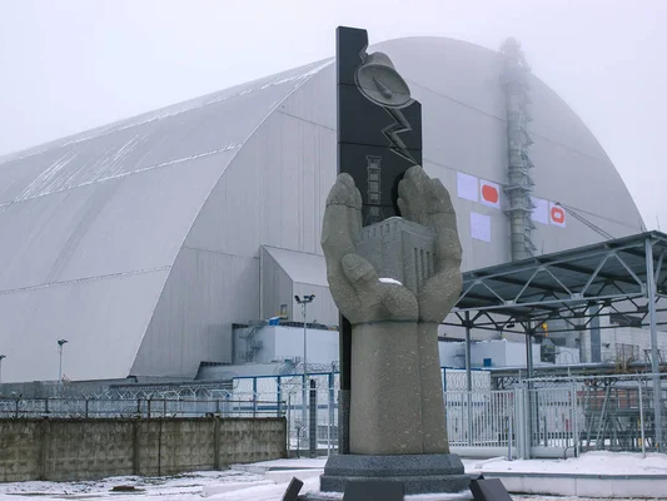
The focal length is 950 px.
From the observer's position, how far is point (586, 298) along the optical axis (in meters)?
31.3

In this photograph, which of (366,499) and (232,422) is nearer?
(366,499)

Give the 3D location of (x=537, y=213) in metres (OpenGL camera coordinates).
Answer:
(14.94, 2.70, -69.12)

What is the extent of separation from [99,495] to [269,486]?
204 inches

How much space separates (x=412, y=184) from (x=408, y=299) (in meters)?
2.32

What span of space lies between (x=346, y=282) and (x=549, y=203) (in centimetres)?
5928

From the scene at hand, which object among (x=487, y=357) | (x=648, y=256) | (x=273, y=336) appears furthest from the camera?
(x=487, y=357)

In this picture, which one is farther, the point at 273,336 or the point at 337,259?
the point at 273,336

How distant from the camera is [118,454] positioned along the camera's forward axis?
91.9ft

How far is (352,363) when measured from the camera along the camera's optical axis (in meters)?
13.5

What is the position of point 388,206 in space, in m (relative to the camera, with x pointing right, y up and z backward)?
(0.85, 0.68, -14.54)

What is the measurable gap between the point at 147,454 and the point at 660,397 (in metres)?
14.8

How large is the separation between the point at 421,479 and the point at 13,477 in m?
16.6

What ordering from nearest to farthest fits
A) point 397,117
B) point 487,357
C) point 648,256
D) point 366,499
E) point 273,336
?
point 366,499 → point 397,117 → point 648,256 → point 273,336 → point 487,357

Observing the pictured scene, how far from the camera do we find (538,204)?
227ft

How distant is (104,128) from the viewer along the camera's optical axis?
251 feet

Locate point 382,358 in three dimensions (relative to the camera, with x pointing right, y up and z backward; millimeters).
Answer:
(669, -1483, -12967)

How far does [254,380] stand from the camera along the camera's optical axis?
42.9m

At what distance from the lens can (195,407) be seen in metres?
42.0

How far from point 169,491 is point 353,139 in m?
10.9

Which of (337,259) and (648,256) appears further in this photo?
(648,256)

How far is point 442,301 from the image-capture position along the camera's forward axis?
1332 cm

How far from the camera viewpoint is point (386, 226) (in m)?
13.5
